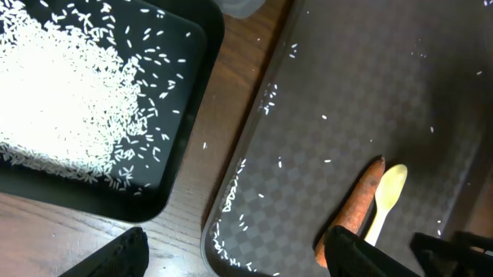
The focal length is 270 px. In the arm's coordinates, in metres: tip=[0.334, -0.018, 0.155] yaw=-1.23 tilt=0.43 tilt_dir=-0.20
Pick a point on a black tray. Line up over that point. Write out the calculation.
Black tray: at (193, 16)
Where the gripper would land: (194, 167)
Offset right in the picture ≈ 0.000 m
Offset up in the picture ≈ 0.134 m
Picture right, in the arm's axes = (cos(yaw), sin(yaw)) = (cos(-1.23), sin(-1.23)) = (0.334, -0.942)
Picture up, in the arm's axes = (-sin(yaw), cos(yaw)) = (0.942, 0.334)
Move = offset right × picture right + offset up × picture up = 0.000 × (0.334, -0.942) + 0.134 × (0.942, 0.334) = (0.126, 0.045) m
New position = tip + move = (0.334, -0.018) + (0.126, 0.045) = (0.460, 0.027) m
Length of the move = √(0.126² + 0.045²) = 0.134 m
Lined up to begin with (within 0.02 m)? 0.134 ≥ 0.02, so no
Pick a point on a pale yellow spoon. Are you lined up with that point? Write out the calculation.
Pale yellow spoon: at (389, 191)
Where the gripper would land: (194, 167)
Offset right in the picture ≈ 0.208 m
Offset up in the picture ≈ -0.030 m
Picture right, in the arm's axes = (cos(yaw), sin(yaw)) = (cos(-1.23), sin(-1.23)) = (0.334, -0.942)
Picture up, in the arm's axes = (-sin(yaw), cos(yaw)) = (0.942, 0.334)
Move = offset right × picture right + offset up × picture up = 0.208 × (0.334, -0.942) + (-0.030) × (0.942, 0.334) = (0.041, -0.206) m
New position = tip + move = (0.334, -0.018) + (0.041, -0.206) = (0.375, -0.224) m
Length of the move = √(0.041² + (-0.206)²) = 0.210 m
Lined up (within 0.02 m)? 0.210 ≥ 0.02, so no
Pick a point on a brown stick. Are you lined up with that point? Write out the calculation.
Brown stick: at (349, 219)
Where the gripper would land: (194, 167)
Offset right in the picture ≈ 0.153 m
Offset up in the picture ≈ -0.054 m
Picture right, in the arm's axes = (cos(yaw), sin(yaw)) = (cos(-1.23), sin(-1.23)) = (0.334, -0.942)
Picture up, in the arm's axes = (-sin(yaw), cos(yaw)) = (0.942, 0.334)
Move = offset right × picture right + offset up × picture up = 0.153 × (0.334, -0.942) + (-0.054) × (0.942, 0.334) = (0.000, -0.162) m
New position = tip + move = (0.334, -0.018) + (0.000, -0.162) = (0.334, -0.180) m
Length of the move = √(0.000² + (-0.162)²) = 0.162 m
Lined up (within 0.02 m)? 0.162 ≥ 0.02, so no
